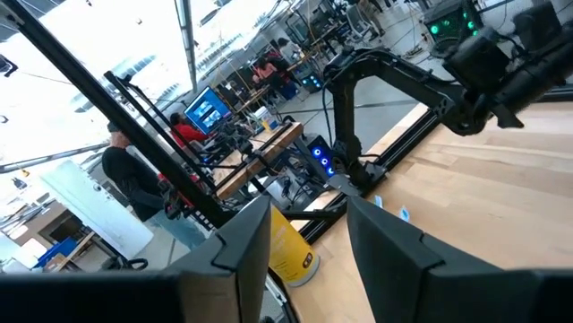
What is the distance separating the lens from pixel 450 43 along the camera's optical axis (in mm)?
3317

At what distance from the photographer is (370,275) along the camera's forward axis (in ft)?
0.284

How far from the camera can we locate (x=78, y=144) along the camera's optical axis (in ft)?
16.941

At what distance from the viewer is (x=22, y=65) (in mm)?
3226

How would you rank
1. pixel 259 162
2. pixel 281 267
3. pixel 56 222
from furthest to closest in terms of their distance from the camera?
pixel 56 222, pixel 259 162, pixel 281 267

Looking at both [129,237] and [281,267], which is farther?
[129,237]

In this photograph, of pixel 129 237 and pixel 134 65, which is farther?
pixel 129 237

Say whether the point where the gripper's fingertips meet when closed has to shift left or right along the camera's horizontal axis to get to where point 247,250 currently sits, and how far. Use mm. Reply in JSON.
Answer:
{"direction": "left", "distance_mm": 19}

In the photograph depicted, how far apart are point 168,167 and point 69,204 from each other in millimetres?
5598

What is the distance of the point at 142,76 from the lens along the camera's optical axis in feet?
16.174

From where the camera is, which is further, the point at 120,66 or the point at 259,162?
the point at 120,66

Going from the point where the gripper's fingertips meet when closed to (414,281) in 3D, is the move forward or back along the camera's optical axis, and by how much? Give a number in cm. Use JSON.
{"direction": "back", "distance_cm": 4.6}

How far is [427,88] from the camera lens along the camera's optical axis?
0.504 metres

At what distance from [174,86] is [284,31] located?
7.959 feet

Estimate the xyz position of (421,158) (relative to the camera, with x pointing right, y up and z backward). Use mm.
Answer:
(366, 2, -777)

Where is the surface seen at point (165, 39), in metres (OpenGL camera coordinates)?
(-1.903, 1.901, -4.565)

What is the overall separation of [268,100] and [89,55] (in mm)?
3130

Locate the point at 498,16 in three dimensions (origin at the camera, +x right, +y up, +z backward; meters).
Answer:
(2.367, 1.579, -3.185)

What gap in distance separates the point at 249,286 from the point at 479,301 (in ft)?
0.148

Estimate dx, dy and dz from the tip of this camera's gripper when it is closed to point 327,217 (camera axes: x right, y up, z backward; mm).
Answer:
(106, -143, -696)

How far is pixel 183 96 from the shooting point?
17.814 ft

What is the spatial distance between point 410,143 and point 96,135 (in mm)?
5877

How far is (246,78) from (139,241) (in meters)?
3.767

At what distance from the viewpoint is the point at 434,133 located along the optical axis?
83.2 cm

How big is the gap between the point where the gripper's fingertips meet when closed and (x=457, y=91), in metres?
0.491

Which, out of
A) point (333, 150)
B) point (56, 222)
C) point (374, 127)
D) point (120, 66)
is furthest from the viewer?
point (56, 222)

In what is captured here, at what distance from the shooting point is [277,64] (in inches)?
231.04
